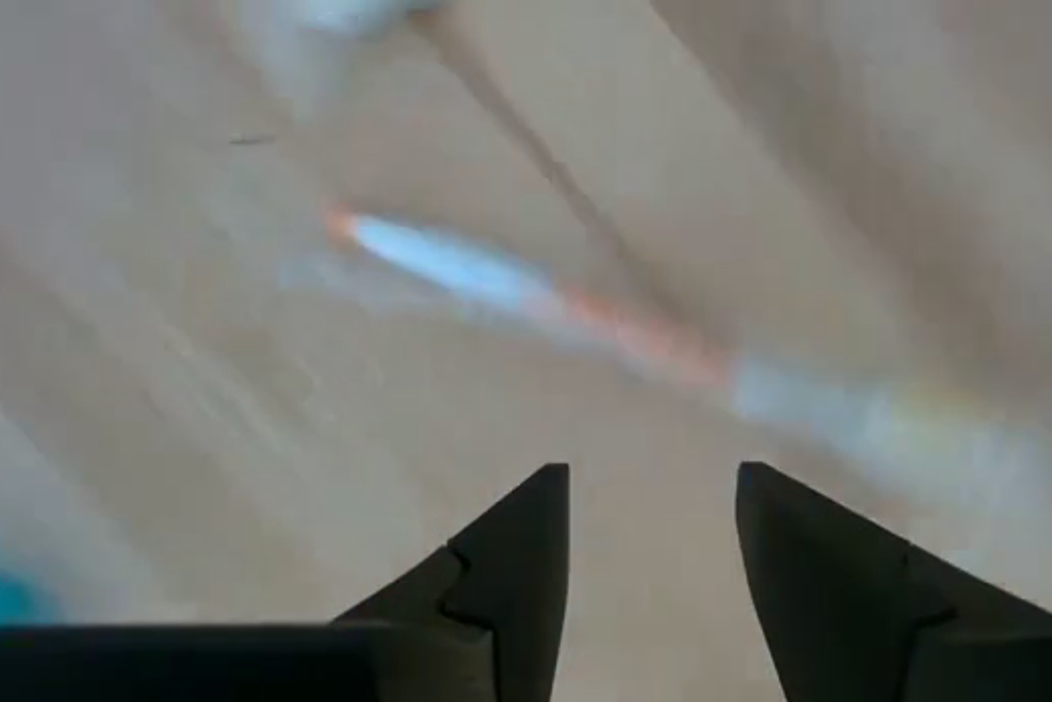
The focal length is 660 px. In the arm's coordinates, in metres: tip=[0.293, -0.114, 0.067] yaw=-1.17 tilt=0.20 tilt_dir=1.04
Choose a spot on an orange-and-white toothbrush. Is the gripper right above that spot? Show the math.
Orange-and-white toothbrush: pixel (605, 332)
Where the gripper would land: (659, 391)
Offset right in the image ≈ -0.015 m
Offset up in the image ≈ 0.016 m
Image right, in the arm's axes = (cos(yaw), sin(yaw)) = (cos(-1.17), sin(-1.17)) = (0.390, -0.921)
Image up, in the arm's axes = (-sin(yaw), cos(yaw)) = (0.921, 0.390)
Move = offset right * image right + offset up * image up = -0.015 * (0.390, -0.921) + 0.016 * (0.921, 0.390) = (0.009, 0.020) m
Goal = tip + move = (0.293, -0.114) + (0.009, 0.020) = (0.302, -0.094) m
Length of the move = sqrt(0.009^2 + 0.020^2) = 0.022 m
Lined up (within 0.02 m)? 0.022 >= 0.02, so no
